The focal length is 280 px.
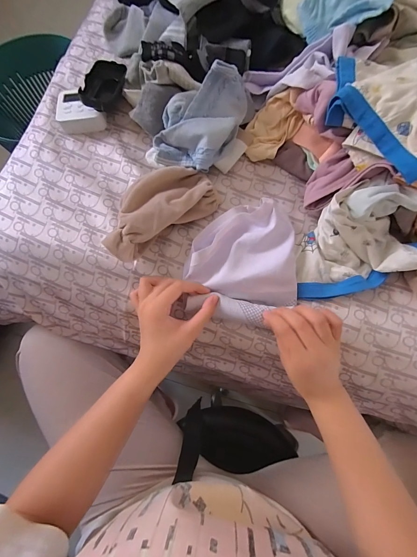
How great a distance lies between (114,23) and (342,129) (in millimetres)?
456

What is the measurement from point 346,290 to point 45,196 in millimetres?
463

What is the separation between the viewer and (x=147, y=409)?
529 millimetres

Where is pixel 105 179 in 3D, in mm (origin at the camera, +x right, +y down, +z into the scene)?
(-161, -156, 444)

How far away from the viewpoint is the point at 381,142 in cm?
33.4

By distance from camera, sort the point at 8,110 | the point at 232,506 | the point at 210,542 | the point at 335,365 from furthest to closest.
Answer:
1. the point at 8,110
2. the point at 335,365
3. the point at 232,506
4. the point at 210,542

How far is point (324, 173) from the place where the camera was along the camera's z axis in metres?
0.39

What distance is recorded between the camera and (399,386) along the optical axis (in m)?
0.39

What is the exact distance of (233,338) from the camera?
41.1 centimetres

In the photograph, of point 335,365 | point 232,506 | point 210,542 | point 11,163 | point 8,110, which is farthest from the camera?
point 8,110

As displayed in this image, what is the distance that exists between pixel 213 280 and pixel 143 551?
0.27 meters

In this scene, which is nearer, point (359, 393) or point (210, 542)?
point (210, 542)

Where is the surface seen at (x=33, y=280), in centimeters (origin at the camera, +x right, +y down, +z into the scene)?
(-26.6, 0.3, 43.2)

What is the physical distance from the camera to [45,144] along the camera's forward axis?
17.98 inches

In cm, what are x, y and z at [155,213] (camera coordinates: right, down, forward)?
(-6.9, -8.5, 37.1)

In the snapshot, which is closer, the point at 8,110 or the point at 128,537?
the point at 128,537

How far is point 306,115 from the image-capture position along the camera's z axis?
1.364ft

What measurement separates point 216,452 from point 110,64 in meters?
0.73

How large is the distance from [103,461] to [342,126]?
0.51m

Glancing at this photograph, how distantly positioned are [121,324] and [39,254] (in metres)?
0.16

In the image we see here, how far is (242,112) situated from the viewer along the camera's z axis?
0.43 meters

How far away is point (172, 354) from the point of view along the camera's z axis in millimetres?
363

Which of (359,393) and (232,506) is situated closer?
(232,506)
